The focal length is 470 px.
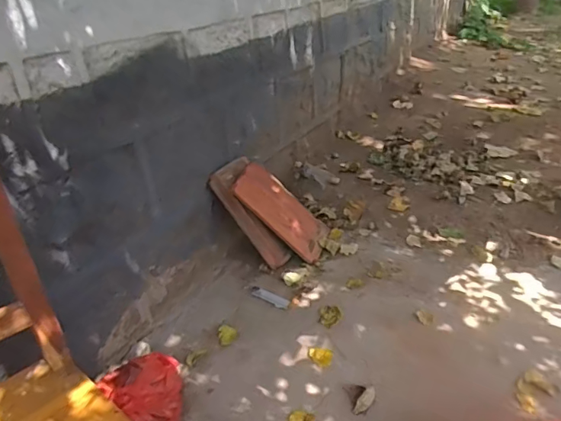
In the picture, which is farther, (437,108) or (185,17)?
(437,108)

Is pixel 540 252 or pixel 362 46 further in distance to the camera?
pixel 362 46

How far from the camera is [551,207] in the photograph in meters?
1.554

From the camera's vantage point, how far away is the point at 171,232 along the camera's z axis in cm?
134.2

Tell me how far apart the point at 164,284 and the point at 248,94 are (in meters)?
0.684

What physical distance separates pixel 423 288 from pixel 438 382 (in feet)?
1.099

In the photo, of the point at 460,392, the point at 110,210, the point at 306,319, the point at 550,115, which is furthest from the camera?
the point at 550,115

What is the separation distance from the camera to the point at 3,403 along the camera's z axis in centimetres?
58.8

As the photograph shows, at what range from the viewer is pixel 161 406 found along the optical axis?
101.4 cm

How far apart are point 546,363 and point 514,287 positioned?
274 millimetres

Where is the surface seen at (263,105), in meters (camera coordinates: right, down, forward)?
(-0.061, -0.373, 1.684)

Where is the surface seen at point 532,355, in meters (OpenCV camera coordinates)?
(0.568, 0.328, 1.069)

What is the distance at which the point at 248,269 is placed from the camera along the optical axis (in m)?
1.478

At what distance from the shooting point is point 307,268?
1.443 m

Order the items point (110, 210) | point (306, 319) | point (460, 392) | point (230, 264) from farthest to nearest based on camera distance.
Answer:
1. point (230, 264)
2. point (306, 319)
3. point (110, 210)
4. point (460, 392)

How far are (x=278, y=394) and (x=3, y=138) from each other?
0.766m

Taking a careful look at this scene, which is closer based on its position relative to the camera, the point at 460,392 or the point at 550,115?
the point at 460,392

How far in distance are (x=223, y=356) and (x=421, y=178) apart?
1077mm

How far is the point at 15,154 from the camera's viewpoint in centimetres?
90.9

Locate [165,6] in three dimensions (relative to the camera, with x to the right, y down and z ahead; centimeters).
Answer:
(-29.2, -51.9, 120.5)

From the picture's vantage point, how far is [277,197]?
1526 mm

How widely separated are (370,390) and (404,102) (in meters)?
1.911

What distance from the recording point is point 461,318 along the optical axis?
1.214 m
